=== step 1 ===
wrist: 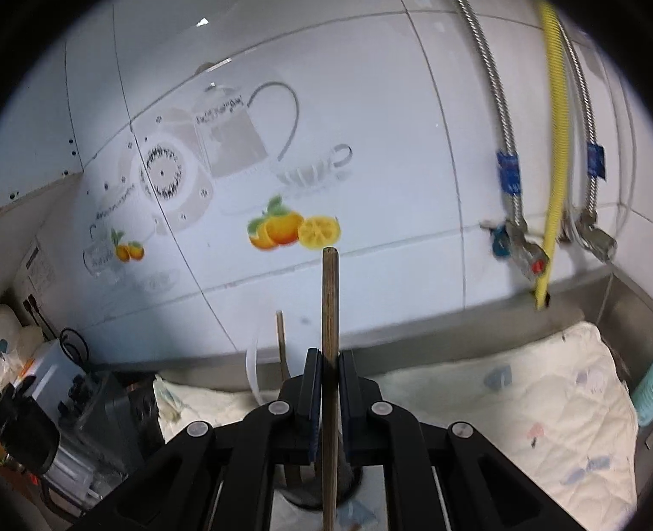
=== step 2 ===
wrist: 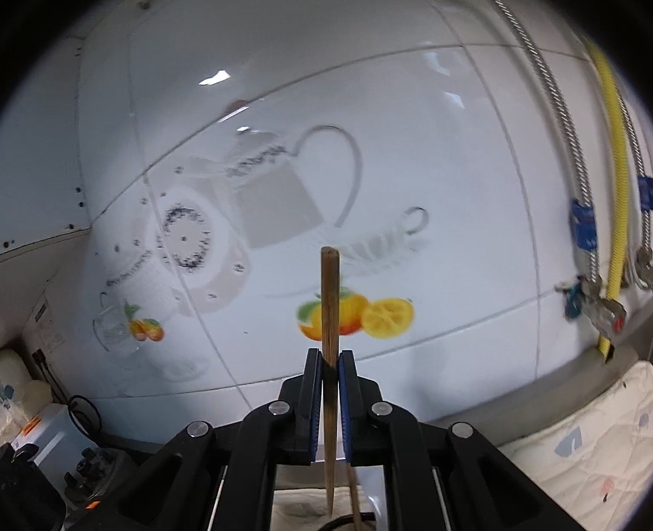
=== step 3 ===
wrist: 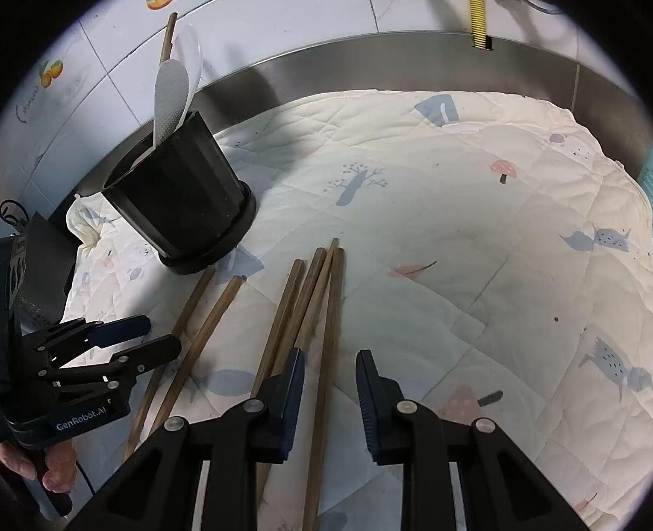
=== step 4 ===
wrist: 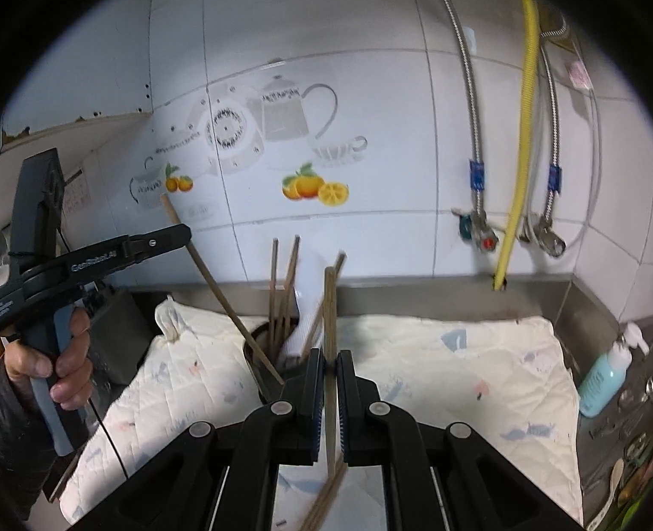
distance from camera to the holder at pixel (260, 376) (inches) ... 12
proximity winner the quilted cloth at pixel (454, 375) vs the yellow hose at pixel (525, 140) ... yellow hose
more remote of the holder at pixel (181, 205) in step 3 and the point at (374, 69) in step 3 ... point at (374, 69) in step 3
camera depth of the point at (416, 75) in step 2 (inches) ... 7
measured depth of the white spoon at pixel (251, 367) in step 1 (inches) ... 13
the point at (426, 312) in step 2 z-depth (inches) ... 8
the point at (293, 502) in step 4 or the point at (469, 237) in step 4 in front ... point at (293, 502) in step 4
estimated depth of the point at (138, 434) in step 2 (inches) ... 13
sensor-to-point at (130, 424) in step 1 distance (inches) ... 5
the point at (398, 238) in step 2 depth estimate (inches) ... 8
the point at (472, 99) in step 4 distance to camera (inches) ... 10
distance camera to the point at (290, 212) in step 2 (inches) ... 8
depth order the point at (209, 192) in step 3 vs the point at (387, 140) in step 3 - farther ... point at (387, 140) in step 3
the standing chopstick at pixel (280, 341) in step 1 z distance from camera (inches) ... 14
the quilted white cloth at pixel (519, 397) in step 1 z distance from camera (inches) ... 10
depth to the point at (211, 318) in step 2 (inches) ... 9
